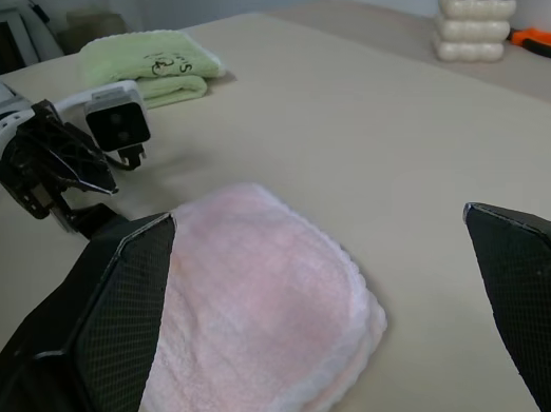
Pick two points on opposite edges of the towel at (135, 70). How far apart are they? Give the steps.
True size ≈ 15.8 cm
Edges: (84, 75), (221, 63)
Size in pixels = sqrt((221 - 84)^2 + (75 - 63)^2) = 138 px
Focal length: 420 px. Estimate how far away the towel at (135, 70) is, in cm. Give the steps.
Depth = focal length * true size / size in pixels = 420 * 15.8 / 138 = 48.1 cm
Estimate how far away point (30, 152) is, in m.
0.261
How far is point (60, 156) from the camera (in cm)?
25.2
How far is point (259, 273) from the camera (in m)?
0.250
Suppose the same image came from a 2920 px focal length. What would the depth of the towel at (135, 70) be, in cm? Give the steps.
Depth = focal length * true size / size in pixels = 2920 * 15.8 / 138 = 334.3 cm
